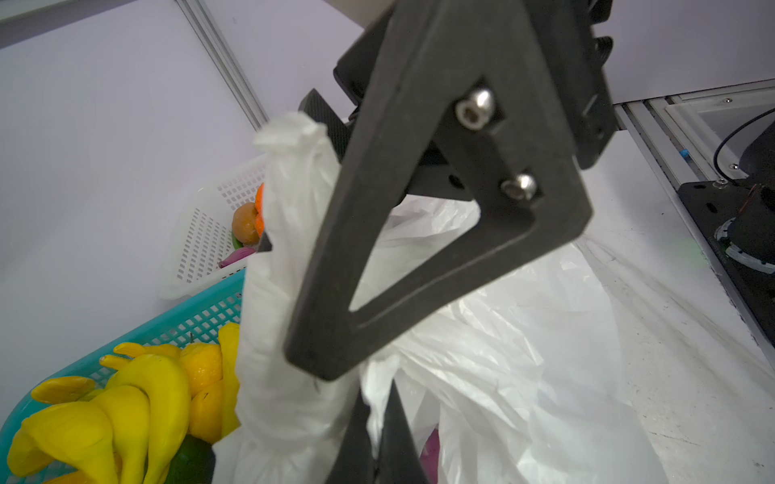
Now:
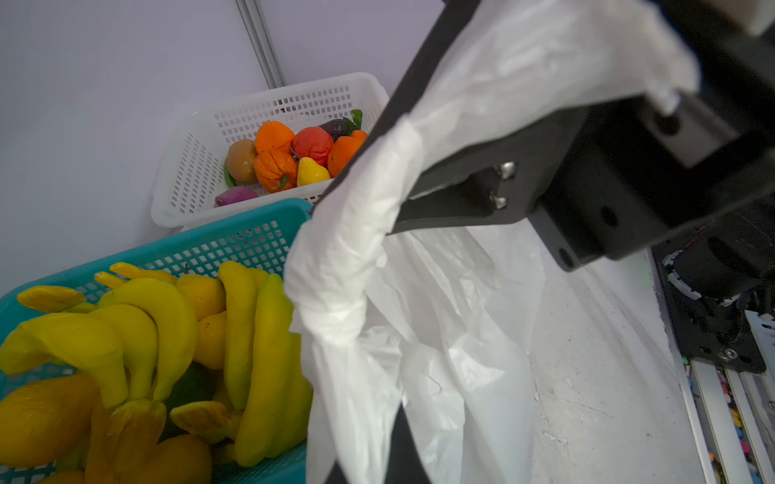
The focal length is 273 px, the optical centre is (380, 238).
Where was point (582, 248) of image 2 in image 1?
moved
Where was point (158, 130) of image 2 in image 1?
[168, 211]
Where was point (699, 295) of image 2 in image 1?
[773, 267]
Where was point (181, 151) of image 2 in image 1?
[187, 226]
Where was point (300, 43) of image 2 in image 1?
[289, 107]
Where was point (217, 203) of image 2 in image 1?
[220, 268]
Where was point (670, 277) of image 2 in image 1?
[729, 252]
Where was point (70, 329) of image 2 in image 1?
[61, 421]
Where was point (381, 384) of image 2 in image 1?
moved
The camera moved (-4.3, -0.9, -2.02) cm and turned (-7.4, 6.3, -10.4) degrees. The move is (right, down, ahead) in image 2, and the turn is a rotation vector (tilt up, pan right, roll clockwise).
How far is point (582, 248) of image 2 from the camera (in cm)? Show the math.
Match in image 1: it moved, so can't triangulate
Estimated depth ≈ 9.1 cm
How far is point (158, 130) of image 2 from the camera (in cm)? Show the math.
Match in image 1: (168, 211)
Lens distortion: small
With the camera's turn undone = (168, 211) rotated by (7.4, -6.3, 10.4) degrees = (120, 124)
Parallax in x = 120 - 158 = -38 px
Pixels from centre = 120 - 380 = -260 px
Depth = (focal length · move right - pixels from centre · move ahead) / parallax = (273 · (-4.3) - (-260) · (-2.02)) / (-38) = (-1173.9 - 525.2) / (-38) = -1699.1 / (-38) = 44.7 cm
